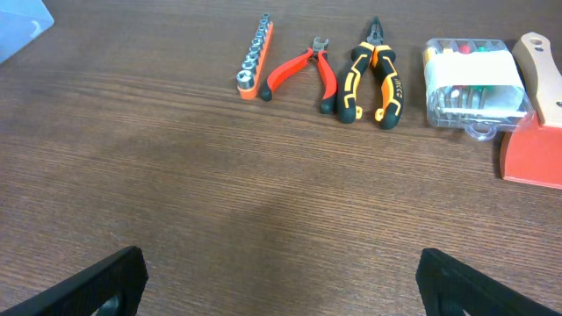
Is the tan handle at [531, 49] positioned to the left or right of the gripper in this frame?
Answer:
right
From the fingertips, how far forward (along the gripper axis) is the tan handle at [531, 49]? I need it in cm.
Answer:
22
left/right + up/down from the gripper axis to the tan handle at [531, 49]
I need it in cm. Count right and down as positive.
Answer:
(25, -5)
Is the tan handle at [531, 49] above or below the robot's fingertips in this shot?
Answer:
above
